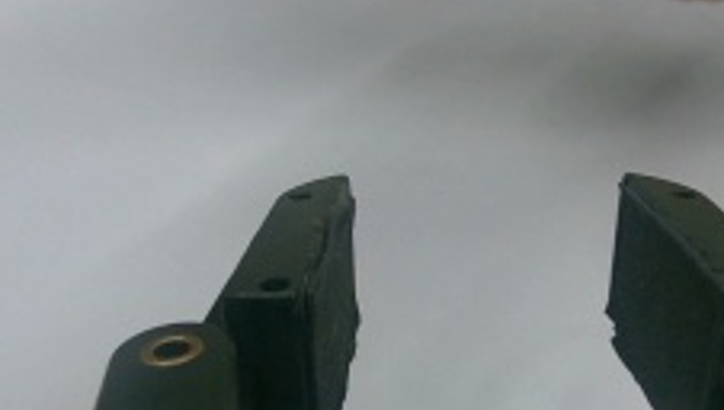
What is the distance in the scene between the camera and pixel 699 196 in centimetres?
9.8

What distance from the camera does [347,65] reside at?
267mm

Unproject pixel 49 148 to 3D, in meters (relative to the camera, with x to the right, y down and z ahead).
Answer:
(-0.096, -0.017, 0.230)

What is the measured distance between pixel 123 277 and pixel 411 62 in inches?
5.26

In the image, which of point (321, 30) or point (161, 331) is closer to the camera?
point (161, 331)

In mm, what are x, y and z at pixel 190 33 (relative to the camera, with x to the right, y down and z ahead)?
(-63, -63, 275)

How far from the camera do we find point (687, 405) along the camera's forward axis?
8.2 cm

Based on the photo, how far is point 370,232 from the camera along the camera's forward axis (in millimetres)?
211

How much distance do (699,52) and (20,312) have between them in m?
0.27

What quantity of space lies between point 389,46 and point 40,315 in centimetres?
15.8

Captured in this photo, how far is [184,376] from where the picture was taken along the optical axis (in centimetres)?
7.4

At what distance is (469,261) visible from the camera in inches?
8.04

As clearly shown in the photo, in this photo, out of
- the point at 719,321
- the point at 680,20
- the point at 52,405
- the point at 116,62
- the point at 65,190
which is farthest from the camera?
the point at 680,20

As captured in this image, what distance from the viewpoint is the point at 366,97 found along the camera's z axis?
0.25 meters

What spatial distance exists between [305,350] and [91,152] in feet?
0.56

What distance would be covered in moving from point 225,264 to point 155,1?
13.5 cm

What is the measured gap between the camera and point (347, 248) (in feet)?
0.36

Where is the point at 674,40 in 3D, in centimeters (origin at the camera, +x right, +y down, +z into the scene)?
(13.4, -7.1, 29.0)

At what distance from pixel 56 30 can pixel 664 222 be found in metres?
0.24

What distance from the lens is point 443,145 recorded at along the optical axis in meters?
0.24

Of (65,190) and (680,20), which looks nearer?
(65,190)

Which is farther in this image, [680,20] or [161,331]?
[680,20]

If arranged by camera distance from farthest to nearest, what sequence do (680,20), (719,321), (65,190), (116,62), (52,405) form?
(680,20), (116,62), (65,190), (52,405), (719,321)
